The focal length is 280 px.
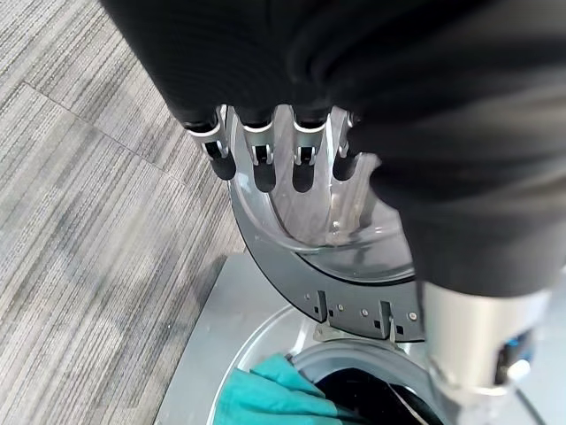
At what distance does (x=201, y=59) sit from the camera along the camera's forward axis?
6.9 cm

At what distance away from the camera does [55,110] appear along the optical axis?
1.414ft

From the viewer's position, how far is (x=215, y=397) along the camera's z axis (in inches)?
16.99

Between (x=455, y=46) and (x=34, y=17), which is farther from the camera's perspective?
(x=34, y=17)

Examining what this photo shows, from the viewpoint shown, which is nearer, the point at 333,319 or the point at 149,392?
the point at 333,319

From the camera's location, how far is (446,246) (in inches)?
2.44

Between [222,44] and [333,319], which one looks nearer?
[222,44]

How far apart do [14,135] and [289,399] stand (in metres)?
0.543

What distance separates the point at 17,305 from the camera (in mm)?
401

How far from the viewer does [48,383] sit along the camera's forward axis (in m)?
0.425

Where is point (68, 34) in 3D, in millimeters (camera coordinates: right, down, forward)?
(-356, -311, 443)

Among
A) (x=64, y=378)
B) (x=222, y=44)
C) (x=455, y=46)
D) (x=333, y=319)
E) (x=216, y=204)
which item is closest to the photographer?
(x=455, y=46)

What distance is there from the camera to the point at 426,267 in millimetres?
70

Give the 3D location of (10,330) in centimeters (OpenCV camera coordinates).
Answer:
(-40.4, 15.0, 39.5)

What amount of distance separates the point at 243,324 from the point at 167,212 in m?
0.267

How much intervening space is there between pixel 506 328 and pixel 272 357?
0.386m

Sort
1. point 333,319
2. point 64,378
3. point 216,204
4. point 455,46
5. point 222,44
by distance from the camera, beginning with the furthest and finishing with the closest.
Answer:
point 216,204
point 64,378
point 333,319
point 222,44
point 455,46

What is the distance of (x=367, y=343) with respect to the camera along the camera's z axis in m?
0.341

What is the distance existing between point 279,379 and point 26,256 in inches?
16.27

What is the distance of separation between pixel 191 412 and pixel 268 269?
0.277 m

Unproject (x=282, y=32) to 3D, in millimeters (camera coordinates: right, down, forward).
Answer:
(-1, -40, 57)

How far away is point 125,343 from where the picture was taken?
49.7cm

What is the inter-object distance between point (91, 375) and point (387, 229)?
21.11 inches
